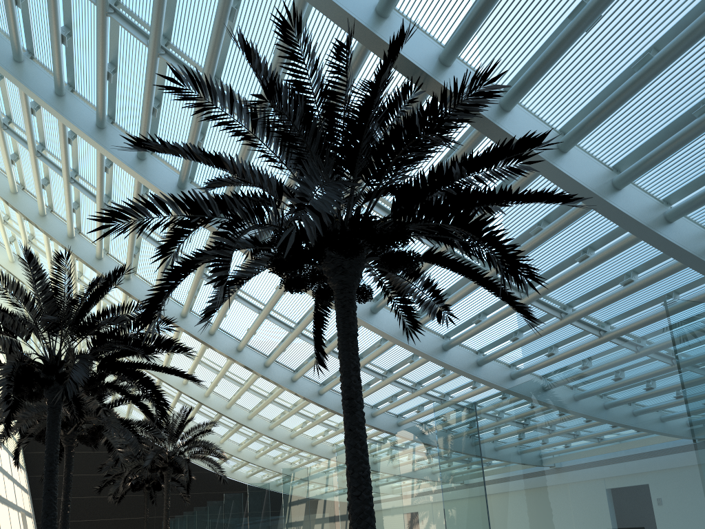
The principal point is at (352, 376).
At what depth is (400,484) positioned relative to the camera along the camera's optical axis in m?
7.89

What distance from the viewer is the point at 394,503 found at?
803 cm

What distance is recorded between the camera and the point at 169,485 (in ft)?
77.2

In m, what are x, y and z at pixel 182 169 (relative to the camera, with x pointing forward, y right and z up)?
(11.77, -3.34, 4.06)

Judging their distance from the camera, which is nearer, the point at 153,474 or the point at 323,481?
the point at 323,481

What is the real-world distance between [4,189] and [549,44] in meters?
15.6

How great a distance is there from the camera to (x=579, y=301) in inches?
448

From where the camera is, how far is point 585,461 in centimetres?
490

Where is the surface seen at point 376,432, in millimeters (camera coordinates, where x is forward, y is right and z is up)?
(21235, 840, -1979)

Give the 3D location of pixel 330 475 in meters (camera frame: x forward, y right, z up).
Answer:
(10.27, -0.37, -1.70)

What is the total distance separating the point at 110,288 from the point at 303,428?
40.0 feet

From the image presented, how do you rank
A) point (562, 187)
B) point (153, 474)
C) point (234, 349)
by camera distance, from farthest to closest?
point (153, 474), point (234, 349), point (562, 187)

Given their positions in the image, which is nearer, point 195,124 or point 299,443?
point 195,124

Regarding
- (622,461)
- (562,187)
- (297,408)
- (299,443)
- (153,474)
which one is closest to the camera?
(622,461)

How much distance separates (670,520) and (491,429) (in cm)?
215

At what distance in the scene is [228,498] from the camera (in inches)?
642

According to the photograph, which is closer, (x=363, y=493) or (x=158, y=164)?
(x=363, y=493)

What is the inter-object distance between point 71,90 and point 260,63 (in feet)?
26.5

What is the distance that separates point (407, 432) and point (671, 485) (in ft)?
12.8

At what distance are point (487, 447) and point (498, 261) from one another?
6.14 feet

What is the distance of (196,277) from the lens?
50.3 feet

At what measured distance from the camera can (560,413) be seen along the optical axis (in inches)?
204

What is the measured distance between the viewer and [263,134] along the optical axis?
6207mm
